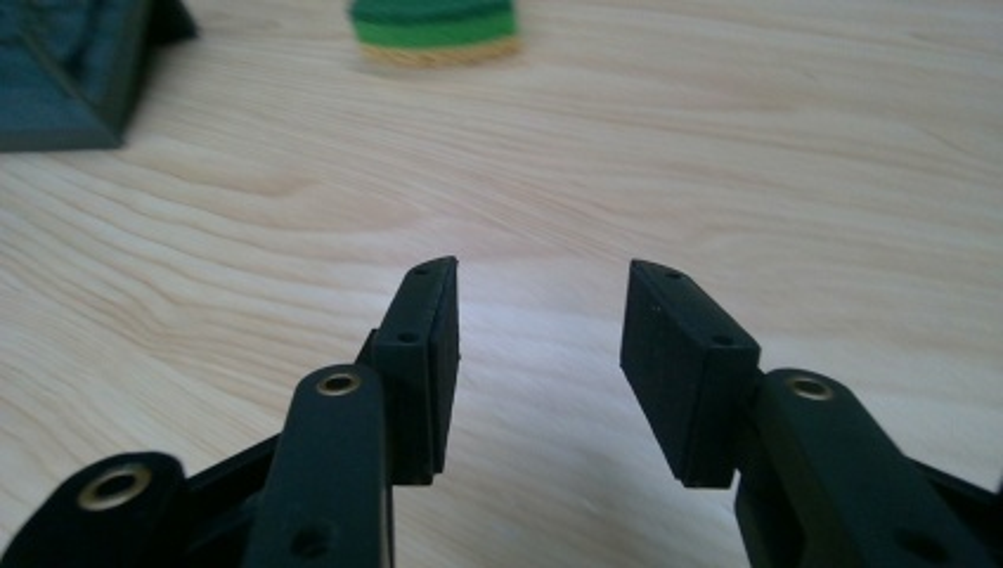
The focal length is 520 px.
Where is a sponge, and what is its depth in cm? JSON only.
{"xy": [412, 31], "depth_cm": 22.6}
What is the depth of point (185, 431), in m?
0.150
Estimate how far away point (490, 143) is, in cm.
20.6
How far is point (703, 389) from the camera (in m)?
0.074
